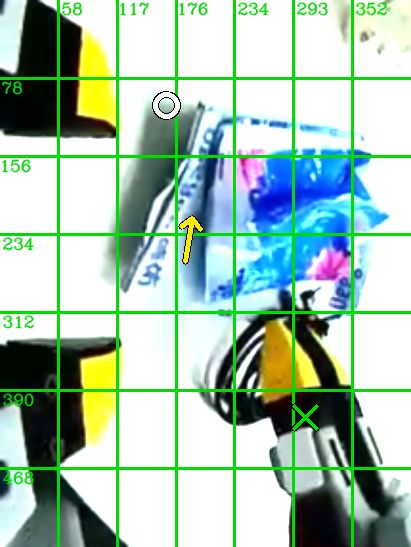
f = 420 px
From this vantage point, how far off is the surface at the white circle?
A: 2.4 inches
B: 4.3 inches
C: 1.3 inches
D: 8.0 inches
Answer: D
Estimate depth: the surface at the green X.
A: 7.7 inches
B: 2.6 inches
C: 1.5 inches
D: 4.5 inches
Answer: A
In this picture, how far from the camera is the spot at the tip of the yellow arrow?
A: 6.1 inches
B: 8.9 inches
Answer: B
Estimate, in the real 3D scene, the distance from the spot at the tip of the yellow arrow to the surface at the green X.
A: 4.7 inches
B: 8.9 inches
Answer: A
